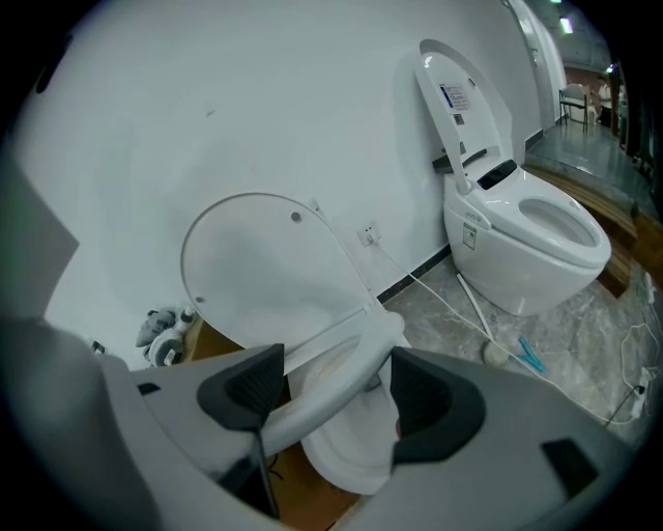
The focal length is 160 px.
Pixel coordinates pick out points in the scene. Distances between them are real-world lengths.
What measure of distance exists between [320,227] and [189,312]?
55.2 cm

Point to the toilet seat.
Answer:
[357,359]

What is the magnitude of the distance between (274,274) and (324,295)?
12.0cm

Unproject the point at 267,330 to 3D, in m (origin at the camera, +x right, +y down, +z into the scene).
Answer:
(-0.162, 0.153, 0.357)

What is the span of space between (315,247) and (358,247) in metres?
0.348

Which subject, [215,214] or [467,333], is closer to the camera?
[215,214]

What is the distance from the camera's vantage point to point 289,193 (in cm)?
42.8

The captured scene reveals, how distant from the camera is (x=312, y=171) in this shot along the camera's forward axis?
414mm

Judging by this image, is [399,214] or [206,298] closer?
[206,298]

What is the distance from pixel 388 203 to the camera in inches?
21.27

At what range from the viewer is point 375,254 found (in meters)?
0.648

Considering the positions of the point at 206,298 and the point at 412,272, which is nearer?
the point at 206,298

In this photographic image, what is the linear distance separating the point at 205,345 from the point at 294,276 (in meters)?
0.341

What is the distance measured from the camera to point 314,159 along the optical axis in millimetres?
396

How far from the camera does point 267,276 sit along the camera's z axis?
29.1 centimetres

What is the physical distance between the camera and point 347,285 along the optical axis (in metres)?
0.345

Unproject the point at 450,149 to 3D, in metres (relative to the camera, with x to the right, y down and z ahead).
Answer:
(0.356, -0.362, 0.341)

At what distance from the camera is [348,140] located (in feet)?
1.275
